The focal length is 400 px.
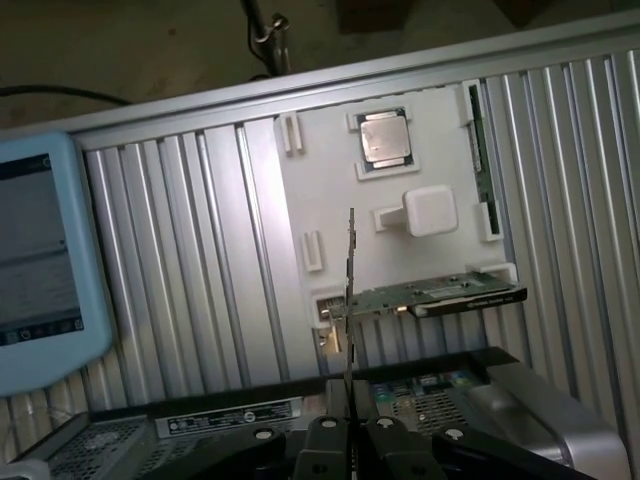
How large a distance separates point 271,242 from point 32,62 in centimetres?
135.0

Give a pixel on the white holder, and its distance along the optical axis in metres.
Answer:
(330,169), 0.375 metres

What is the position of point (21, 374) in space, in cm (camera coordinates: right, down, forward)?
(-27.1, 11.8, 35.4)

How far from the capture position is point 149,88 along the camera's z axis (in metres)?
1.226

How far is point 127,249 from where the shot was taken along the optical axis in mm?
387

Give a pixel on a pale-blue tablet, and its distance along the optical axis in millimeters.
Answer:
[41,260], 356 millimeters

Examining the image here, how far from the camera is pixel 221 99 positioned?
38.2cm

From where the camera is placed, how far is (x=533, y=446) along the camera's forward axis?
227mm

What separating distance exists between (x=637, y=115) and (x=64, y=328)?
57.4cm

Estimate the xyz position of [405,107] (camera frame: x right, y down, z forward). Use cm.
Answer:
(8.0, -12.7, 36.4)

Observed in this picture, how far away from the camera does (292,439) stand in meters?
0.105

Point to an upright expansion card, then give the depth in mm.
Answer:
(440,296), 304 mm

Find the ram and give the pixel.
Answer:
(352,300)

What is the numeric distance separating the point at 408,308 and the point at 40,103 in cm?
142.3

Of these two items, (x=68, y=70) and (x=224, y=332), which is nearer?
(x=224, y=332)

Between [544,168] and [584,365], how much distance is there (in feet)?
0.641

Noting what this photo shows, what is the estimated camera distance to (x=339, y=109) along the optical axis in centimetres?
37.5

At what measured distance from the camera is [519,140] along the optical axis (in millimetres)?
376

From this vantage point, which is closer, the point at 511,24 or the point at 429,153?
the point at 429,153

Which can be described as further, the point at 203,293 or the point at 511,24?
the point at 511,24

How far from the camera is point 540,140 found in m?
0.375

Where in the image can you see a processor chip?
[386, 137]
